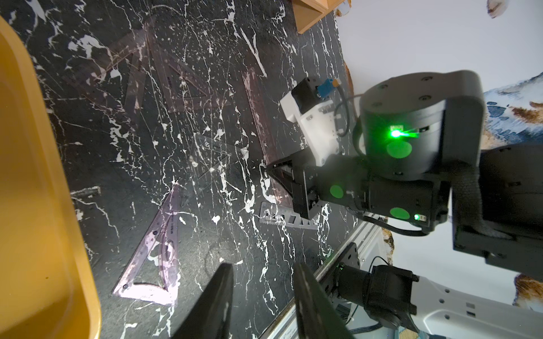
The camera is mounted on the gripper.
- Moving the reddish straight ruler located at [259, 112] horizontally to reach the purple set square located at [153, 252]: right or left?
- Left
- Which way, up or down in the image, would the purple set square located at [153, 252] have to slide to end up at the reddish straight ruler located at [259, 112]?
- Up
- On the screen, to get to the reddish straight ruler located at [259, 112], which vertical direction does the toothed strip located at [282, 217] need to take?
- Up
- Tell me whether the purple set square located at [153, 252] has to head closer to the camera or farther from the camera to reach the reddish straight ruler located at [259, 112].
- Farther
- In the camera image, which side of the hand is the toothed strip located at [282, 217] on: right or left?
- Right
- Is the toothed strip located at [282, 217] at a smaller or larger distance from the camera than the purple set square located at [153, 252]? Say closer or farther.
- Farther
